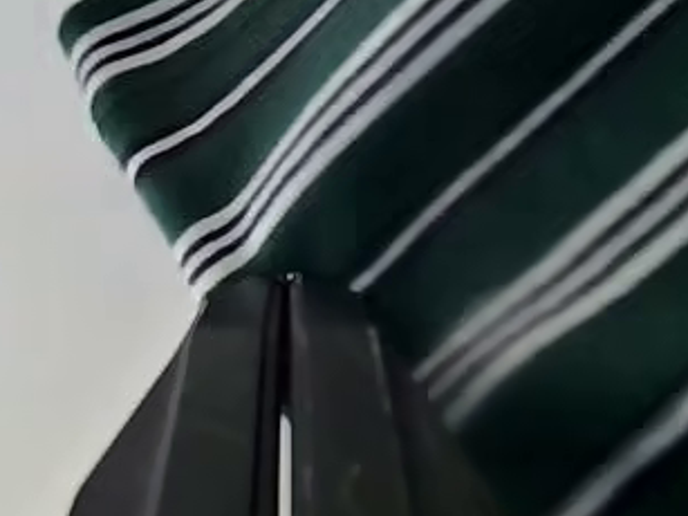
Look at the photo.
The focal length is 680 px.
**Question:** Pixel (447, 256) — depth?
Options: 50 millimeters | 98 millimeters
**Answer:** 98 millimeters

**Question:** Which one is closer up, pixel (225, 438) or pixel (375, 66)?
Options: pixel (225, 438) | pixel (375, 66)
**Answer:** pixel (225, 438)

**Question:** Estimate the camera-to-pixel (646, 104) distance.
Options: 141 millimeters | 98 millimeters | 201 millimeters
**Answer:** 98 millimeters

